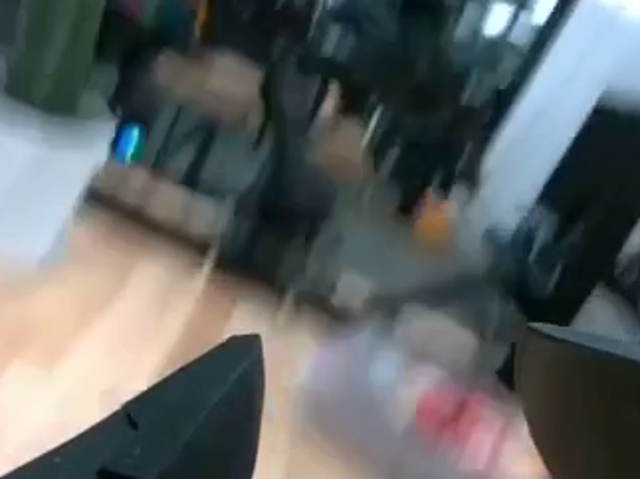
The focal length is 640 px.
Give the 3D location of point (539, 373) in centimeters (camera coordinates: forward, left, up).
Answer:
(9.5, -3.3, -2.0)

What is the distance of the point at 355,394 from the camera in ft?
1.95

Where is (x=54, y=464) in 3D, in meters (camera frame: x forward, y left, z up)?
(0.062, 0.026, -0.022)

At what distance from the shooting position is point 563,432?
8.8 cm

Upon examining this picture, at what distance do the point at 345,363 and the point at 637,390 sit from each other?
0.58m

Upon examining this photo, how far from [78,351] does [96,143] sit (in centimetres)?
18.1

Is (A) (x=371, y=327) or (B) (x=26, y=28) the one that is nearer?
(B) (x=26, y=28)

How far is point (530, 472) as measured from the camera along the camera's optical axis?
621mm

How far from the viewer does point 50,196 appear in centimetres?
53.8

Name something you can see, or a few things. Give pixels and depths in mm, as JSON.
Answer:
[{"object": "packets", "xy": [462, 422], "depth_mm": 655}]

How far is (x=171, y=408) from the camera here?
0.07 m

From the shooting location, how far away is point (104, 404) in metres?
0.50

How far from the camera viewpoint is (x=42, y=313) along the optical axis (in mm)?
573

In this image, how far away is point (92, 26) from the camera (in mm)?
537

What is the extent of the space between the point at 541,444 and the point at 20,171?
1.666ft

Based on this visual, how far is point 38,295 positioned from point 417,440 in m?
0.37

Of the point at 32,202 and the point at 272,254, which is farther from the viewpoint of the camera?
the point at 272,254
